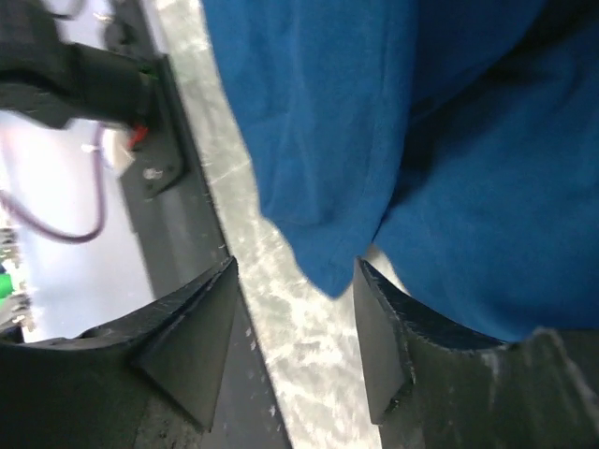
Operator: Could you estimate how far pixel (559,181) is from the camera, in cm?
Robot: Close to 16.7 centimetres.
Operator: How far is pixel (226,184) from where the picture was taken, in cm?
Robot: The camera is 30.5 centimetres from pixel (226,184).
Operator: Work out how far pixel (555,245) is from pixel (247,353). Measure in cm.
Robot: 23.1 centimetres
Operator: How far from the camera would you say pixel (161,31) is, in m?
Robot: 0.347 metres, roughly.
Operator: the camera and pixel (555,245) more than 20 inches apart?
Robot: No.
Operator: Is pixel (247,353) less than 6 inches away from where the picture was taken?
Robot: No.
